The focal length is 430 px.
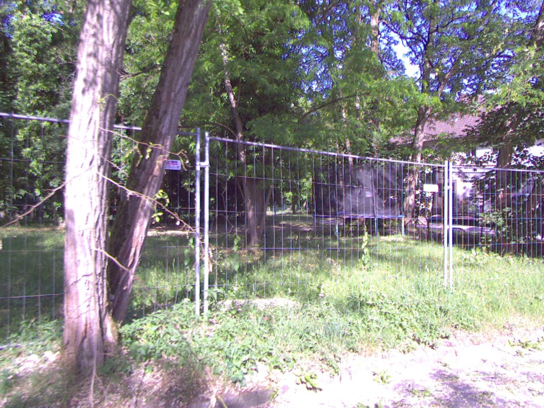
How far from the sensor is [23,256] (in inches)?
326

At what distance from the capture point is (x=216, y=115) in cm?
1114

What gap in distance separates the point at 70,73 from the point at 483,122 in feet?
43.7

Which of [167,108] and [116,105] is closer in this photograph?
[167,108]

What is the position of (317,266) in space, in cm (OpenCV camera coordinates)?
(85, 111, 798)

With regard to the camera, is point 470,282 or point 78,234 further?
point 470,282

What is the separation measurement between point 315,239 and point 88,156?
10.9 meters

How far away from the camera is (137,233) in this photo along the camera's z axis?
3.52 metres

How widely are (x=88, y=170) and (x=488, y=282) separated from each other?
5.45 m

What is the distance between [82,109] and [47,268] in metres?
5.61

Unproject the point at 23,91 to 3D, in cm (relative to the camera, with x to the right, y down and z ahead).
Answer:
(-1142, -497, 1935)

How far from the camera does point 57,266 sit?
774cm

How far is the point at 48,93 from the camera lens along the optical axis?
65.6ft

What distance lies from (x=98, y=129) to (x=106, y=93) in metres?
0.23

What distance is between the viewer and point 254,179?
35.2ft

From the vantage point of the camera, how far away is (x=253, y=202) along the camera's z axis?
462 inches

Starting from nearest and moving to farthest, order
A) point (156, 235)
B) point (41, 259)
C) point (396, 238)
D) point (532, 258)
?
point (41, 259)
point (532, 258)
point (396, 238)
point (156, 235)

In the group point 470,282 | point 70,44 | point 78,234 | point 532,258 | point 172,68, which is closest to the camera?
point 70,44

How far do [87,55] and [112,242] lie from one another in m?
1.49

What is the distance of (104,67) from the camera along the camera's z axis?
257 centimetres

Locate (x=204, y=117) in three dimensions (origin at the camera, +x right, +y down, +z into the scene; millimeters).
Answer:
(-1636, -2020, 10291)

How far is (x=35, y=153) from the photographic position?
65.9ft

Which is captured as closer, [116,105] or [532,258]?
[532,258]
